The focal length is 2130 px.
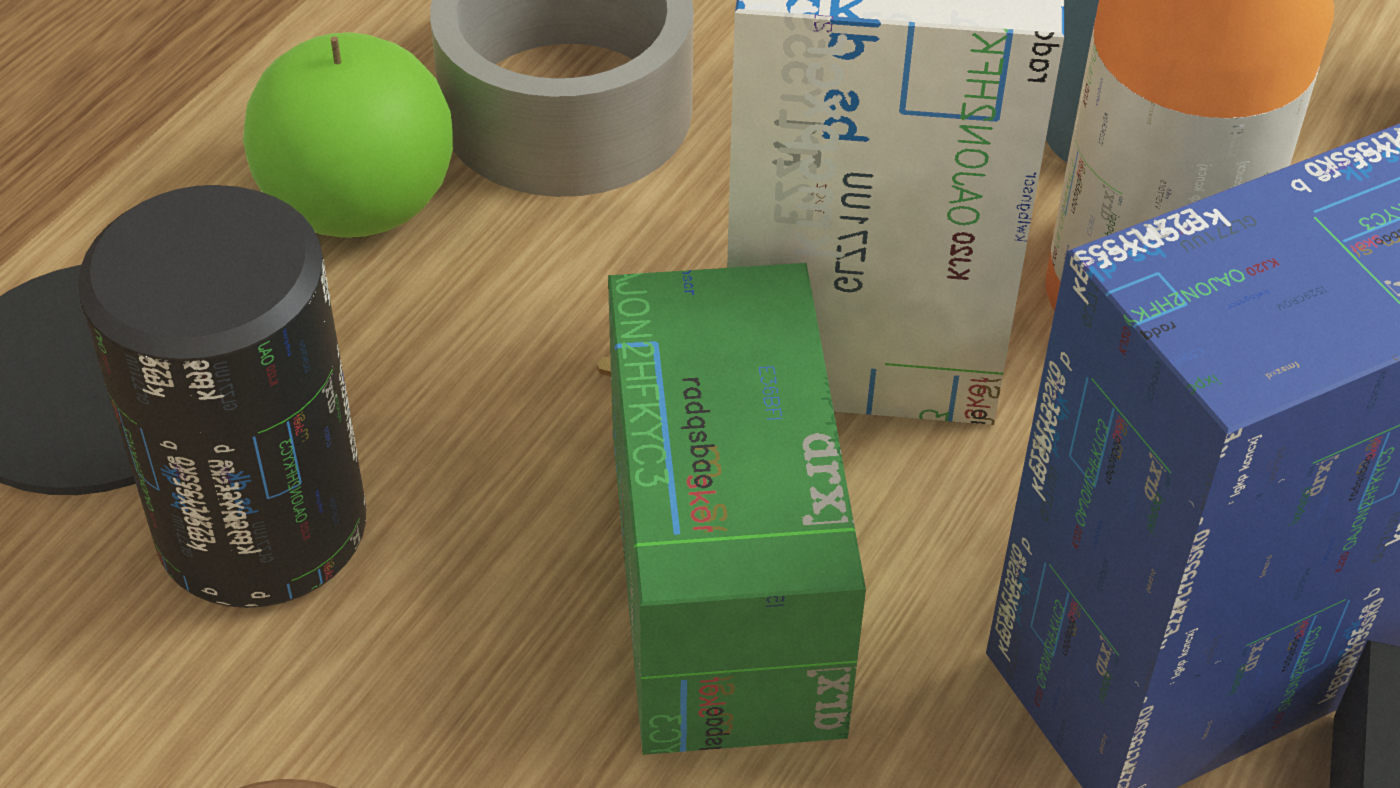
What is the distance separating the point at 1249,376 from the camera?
487mm

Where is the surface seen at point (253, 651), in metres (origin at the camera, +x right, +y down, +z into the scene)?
(-0.135, 0.078, 0.643)

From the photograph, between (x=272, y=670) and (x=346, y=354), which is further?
(x=346, y=354)

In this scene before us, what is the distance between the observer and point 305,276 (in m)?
0.579

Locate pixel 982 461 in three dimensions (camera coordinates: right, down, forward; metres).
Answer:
(0.092, 0.022, 0.695)

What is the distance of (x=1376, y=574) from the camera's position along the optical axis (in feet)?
1.886

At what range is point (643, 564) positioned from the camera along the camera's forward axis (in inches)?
22.50

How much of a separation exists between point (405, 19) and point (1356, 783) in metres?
0.467

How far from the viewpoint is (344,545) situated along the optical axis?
65.3 centimetres

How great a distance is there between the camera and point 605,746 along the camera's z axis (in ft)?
2.045

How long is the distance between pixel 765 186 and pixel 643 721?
0.161 m

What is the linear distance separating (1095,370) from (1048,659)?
11.7 centimetres

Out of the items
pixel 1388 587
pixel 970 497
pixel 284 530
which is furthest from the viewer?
pixel 970 497

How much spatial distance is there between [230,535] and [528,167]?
0.203 metres

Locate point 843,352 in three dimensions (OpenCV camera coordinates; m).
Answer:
(0.046, -0.013, 0.684)

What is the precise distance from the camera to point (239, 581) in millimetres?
638

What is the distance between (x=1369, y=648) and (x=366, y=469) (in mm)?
313

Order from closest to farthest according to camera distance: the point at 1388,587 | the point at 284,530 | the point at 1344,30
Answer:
1. the point at 1388,587
2. the point at 284,530
3. the point at 1344,30

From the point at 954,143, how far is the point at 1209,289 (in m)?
0.127

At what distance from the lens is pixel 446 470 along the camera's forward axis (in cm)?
69.0

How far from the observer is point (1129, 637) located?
555 mm

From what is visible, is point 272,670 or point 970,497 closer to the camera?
point 272,670

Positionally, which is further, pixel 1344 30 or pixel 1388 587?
pixel 1344 30
